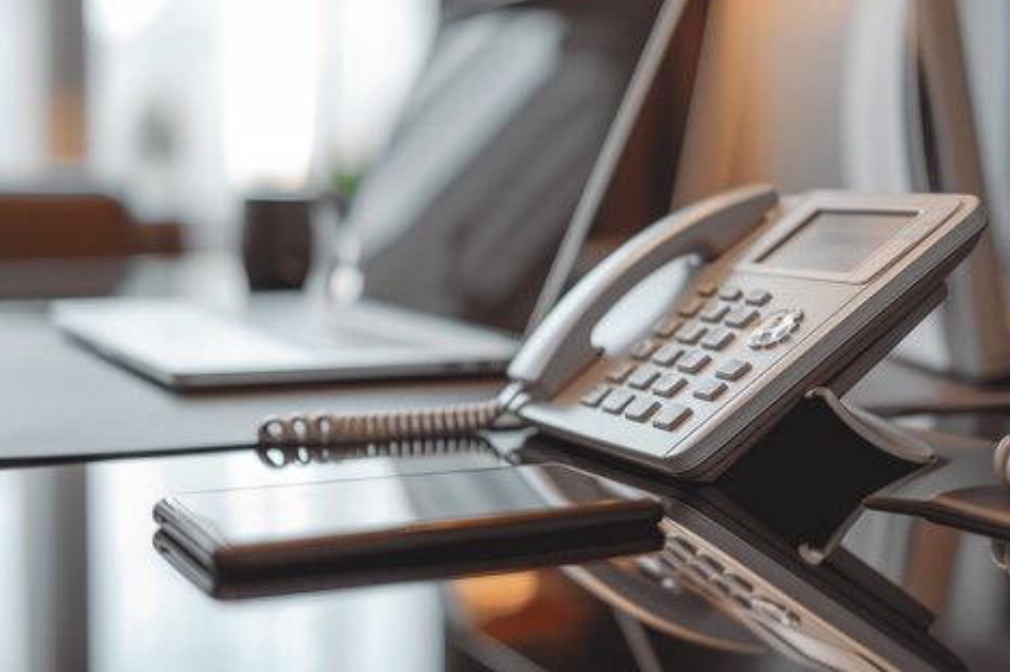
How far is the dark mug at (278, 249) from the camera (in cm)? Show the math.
Edge pixels: (278, 197), (278, 290)
Physical size parallel to the image plane ≈ 10.7 cm
Size in the image = 290 - 197 = 93 px
Focal length ≈ 1390 px
Depth = focal length · physical size / size in the image = 1390 · 10.7 / 93 = 159.9 cm
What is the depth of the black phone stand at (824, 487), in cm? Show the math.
Edge pixels: (767, 530), (881, 418)
Physical size parallel to the image plane ≈ 7.2 cm
Size in the image = √((881 - 767)² + (530 - 418)²) = 160 px
Depth = focal length · physical size / size in the image = 1390 · 7.2 / 160 = 62.5 cm
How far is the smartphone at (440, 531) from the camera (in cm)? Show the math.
Edge pixels: (160, 550), (658, 502)
Physical size parallel to the image plane ≈ 17.8 cm
Size in the image = √((658 - 160)² + (550 - 502)²) = 500 px
Depth = focal length · physical size / size in the image = 1390 · 17.8 / 500 = 49.5 cm
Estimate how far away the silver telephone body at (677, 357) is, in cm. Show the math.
Edge pixels: (261, 443), (980, 204)
Physical size parallel to the image plane ≈ 36.1 cm
Size in the image = √((980 - 261)² + (443 - 204)²) = 758 px
Depth = focal length · physical size / size in the image = 1390 · 36.1 / 758 = 66.2 cm
